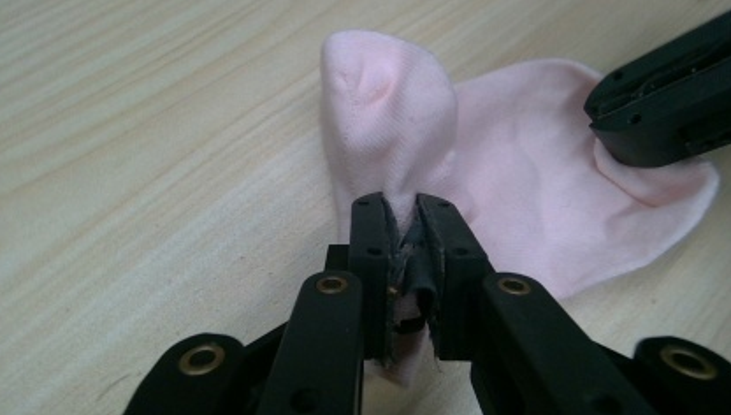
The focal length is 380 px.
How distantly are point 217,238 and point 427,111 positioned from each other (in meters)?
0.073

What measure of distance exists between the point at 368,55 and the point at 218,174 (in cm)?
6.3

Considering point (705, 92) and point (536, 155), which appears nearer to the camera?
point (705, 92)

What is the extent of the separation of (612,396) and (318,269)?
80 mm

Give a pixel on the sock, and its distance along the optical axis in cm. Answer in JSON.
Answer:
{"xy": [522, 173], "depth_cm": 11.1}

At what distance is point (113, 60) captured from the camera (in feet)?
0.467

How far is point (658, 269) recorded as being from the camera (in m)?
0.116

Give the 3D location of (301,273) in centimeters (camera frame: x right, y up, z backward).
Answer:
(-1.9, -1.9, -11.2)

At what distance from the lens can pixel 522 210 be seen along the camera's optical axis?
105mm

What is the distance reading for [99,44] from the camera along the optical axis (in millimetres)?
145

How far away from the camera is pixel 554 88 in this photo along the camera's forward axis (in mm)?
118

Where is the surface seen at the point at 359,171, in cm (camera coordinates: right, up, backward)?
(-0.2, 0.9, -9.6)

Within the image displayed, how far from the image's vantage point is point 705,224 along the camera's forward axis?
0.122m

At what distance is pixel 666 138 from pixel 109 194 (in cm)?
15.8

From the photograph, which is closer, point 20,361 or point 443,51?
point 20,361

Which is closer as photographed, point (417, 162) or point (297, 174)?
point (417, 162)

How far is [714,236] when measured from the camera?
0.395 feet

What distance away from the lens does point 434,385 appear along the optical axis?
0.327ft
